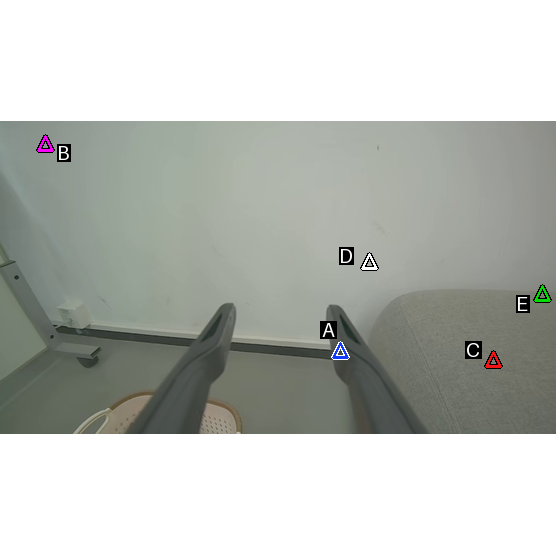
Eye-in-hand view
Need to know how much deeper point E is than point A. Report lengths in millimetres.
Approximately 291mm
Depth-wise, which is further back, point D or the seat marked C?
Point D
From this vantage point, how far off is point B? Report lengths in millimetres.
Approximately 626mm
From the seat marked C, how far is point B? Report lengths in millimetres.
Approximately 1064mm
